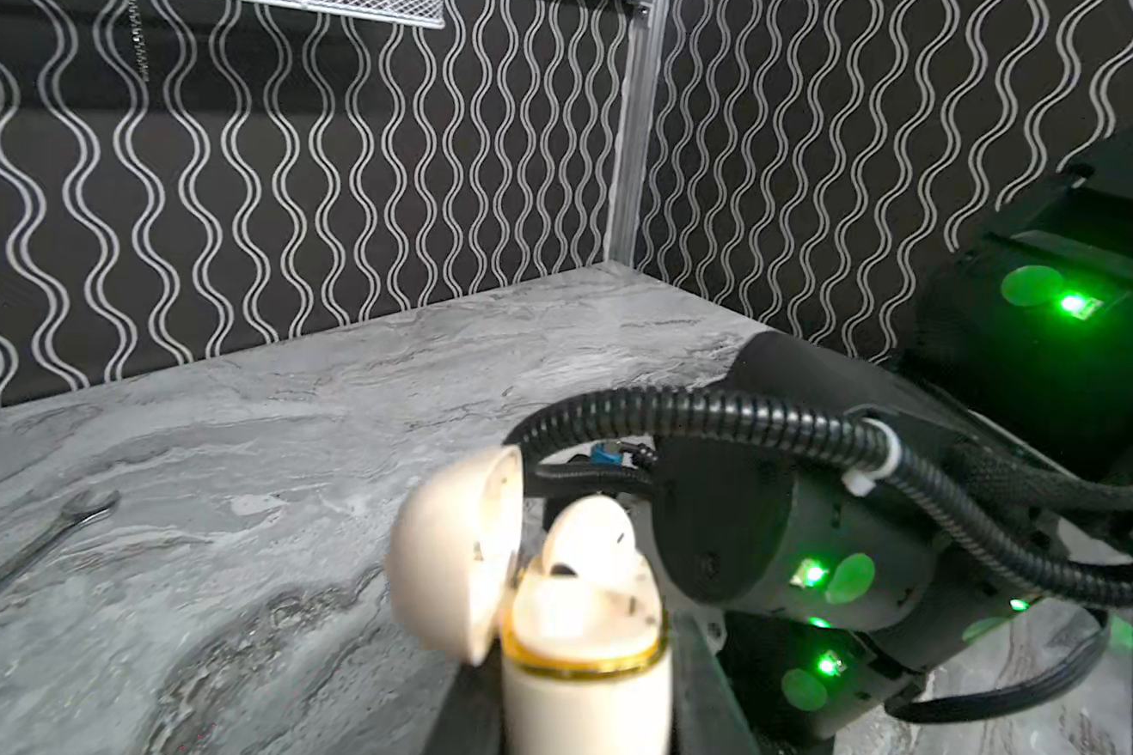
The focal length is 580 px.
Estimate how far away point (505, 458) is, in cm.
9.2
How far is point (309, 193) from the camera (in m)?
0.634
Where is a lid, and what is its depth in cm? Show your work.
Position in the image: (452, 553)
Edge pixels: (392, 531), (515, 560)
Apparent span = sqrt((515 - 392)**2 + (560 - 531)**2) = 126 px
Actual span ~ 1.8 cm
Distance from the camera = focal length * actual span / apparent span = 580 * 1.8 / 126 = 8.3 cm
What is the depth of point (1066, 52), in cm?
57.8
